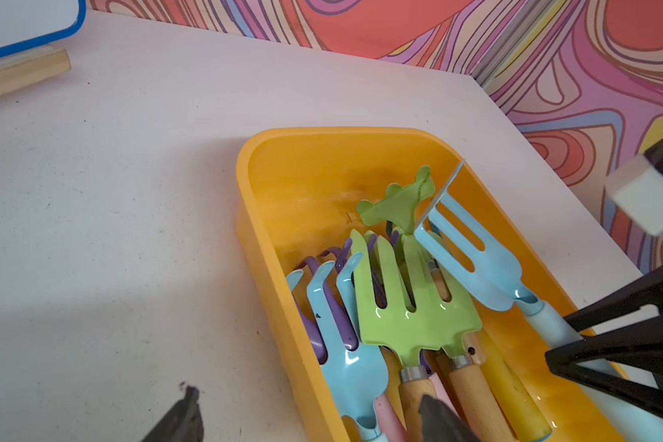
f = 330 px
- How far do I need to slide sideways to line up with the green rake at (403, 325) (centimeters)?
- It comes to 7 cm to the right.
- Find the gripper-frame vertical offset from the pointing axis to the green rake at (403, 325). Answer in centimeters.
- You'd move 8 cm down.
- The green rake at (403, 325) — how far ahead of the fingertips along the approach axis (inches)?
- Approx. 5 in.
